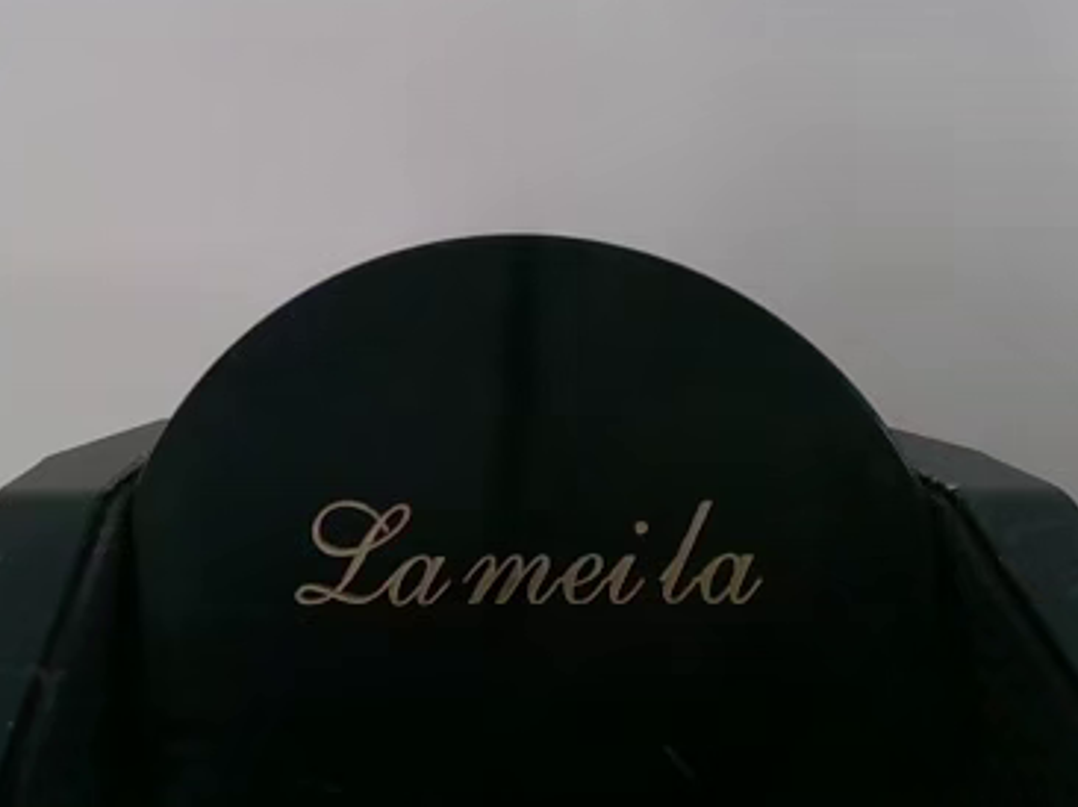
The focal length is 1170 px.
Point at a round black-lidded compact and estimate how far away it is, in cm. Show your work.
Pixel: (543, 625)
Opposite edges: (149, 688), (937, 601)
Size in the image = √((937 − 149)² + (688 − 601)²) = 793 px
True size ≈ 4.8 cm
Distance from the camera = focal length × true size / size in the image = 1170 × 4.8 / 793 = 7.1 cm
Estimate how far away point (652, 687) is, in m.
0.068
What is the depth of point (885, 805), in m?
0.066
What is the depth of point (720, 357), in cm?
7.5
